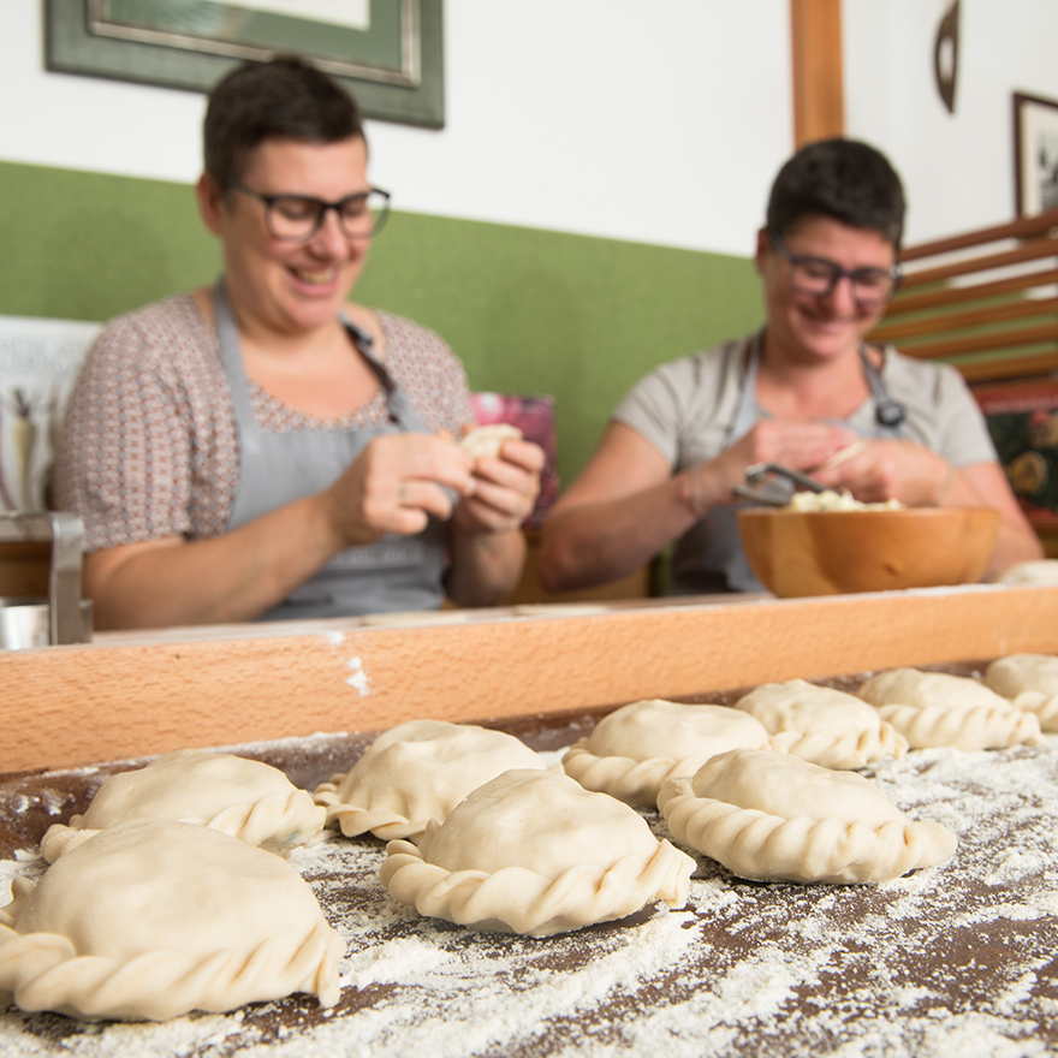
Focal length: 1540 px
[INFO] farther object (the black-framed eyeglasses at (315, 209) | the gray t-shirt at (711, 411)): the gray t-shirt
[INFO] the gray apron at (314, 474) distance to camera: 1.82 meters
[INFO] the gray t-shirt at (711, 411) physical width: 0.43 meters
